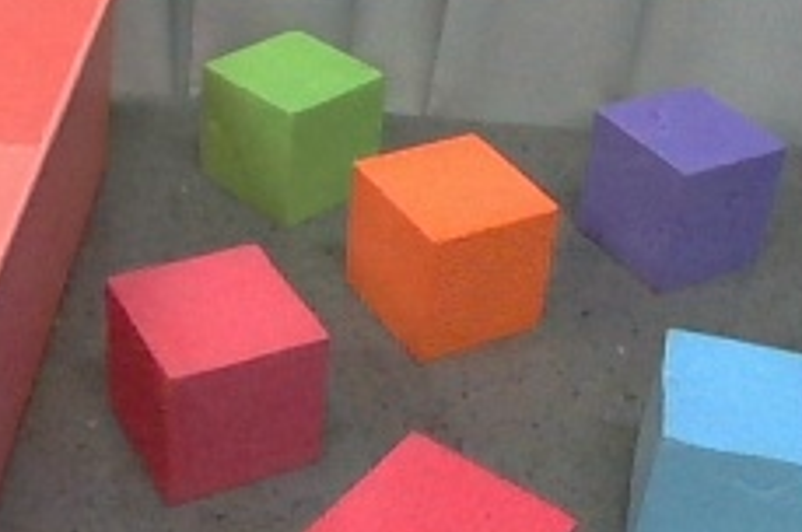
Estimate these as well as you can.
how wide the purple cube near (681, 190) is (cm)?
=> approximately 8 cm
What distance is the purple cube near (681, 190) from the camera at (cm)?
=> approximately 58 cm
